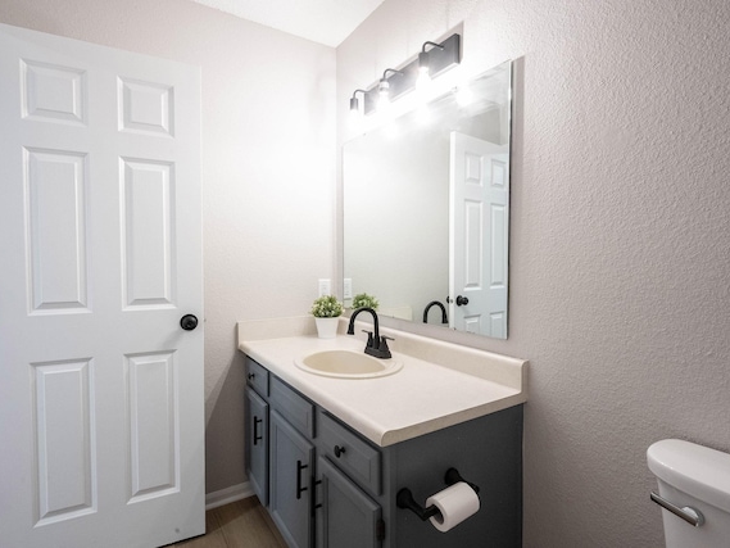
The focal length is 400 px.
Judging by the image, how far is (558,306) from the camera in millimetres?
1207

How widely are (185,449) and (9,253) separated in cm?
102

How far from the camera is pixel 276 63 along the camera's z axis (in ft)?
6.87

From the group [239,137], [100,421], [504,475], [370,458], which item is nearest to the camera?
[370,458]

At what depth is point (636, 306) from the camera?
1.03 meters

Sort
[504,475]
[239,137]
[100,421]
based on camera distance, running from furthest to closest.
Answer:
[239,137], [100,421], [504,475]

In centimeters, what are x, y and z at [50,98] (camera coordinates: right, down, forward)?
(-115, -64, 144)

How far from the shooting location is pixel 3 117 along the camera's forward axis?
1.37 metres

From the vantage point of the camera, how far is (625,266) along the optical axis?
41.4 inches

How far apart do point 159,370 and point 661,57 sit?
1.93 meters

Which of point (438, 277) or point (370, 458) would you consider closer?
point (370, 458)

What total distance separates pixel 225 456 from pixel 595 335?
1.79 metres

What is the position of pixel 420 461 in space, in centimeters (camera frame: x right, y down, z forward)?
(15, 50, 108)

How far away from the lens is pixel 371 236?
2.04 meters

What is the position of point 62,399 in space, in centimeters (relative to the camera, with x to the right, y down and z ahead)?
(-115, 48, 150)

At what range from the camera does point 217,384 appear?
2.00m

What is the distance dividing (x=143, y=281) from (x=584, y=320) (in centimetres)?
159

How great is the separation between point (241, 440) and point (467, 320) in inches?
53.6

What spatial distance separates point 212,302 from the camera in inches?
77.3

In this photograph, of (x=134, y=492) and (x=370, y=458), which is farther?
(x=134, y=492)

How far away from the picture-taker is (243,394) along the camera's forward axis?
6.77ft

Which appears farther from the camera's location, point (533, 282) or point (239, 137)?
point (239, 137)

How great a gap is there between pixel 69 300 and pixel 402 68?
5.38 feet
